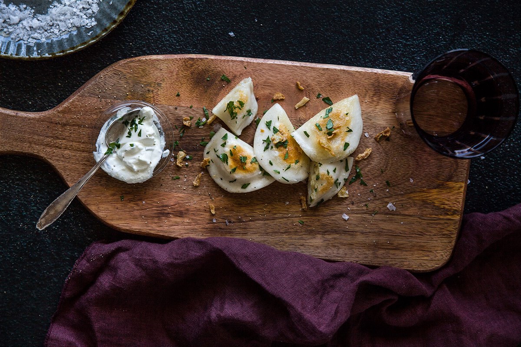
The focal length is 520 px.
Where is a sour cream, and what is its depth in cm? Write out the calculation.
Pixel: (133, 148)
Edges: (114, 178), (154, 112)
Apparent size = sqrt((154 - 114)^2 + (178 - 112)^2) = 77 px
Actual size ≈ 5.9 cm
Distance from the camera = focal length * actual size / apparent size = 520 * 5.9 / 77 = 39.8 cm
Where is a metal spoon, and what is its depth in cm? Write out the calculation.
Pixel: (80, 184)
Edges: (40, 229), (136, 109)
Apparent size = sqrt((136 - 40)^2 + (229 - 109)^2) = 154 px
Actual size ≈ 12.1 cm
Distance from the camera = focal length * actual size / apparent size = 520 * 12.1 / 154 = 40.9 cm
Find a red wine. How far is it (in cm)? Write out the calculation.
Pixel: (464, 103)
Edges: (413, 122), (515, 85)
Apparent size = sqrt((515 - 413)^2 + (122 - 85)^2) = 109 px
Actual size ≈ 8.6 cm
Distance from the camera = focal length * actual size / apparent size = 520 * 8.6 / 109 = 41.0 cm
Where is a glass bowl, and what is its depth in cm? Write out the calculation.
Pixel: (131, 106)
Edges: (102, 113), (173, 142)
Apparent size = sqrt((173 - 102)^2 + (142 - 113)^2) = 77 px
Actual size ≈ 6.1 cm
Distance from the camera = focal length * actual size / apparent size = 520 * 6.1 / 77 = 41.2 cm
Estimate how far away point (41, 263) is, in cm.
43.9
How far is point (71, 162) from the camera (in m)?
0.418
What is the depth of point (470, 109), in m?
0.412
